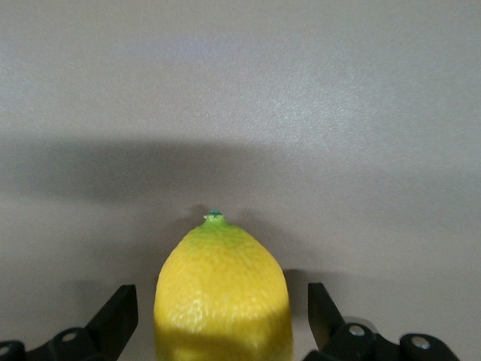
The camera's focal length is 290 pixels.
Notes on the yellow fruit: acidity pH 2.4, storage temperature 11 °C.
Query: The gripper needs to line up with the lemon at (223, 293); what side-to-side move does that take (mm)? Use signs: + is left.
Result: -3
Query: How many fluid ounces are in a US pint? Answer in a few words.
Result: 16 US fluid ounces
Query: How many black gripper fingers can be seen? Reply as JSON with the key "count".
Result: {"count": 2}
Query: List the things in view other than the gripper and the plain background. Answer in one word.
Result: Lemon
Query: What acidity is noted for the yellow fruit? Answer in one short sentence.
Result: Its noted acidity is pH 2.4.
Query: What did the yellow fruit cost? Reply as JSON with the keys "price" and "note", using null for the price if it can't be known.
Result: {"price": null, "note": "The photo doesn't show what it cost, so I can't tell."}
